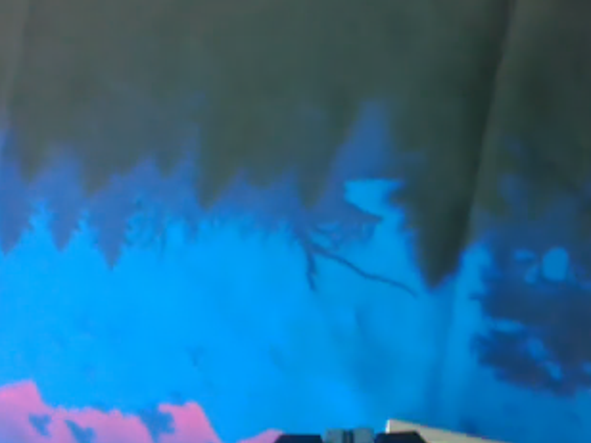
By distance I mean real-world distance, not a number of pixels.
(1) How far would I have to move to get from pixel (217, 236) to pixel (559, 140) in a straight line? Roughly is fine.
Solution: Approx. 6 inches
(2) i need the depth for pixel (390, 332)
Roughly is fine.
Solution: Approx. 15 inches
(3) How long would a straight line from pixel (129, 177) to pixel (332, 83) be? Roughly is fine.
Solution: Approx. 4 inches
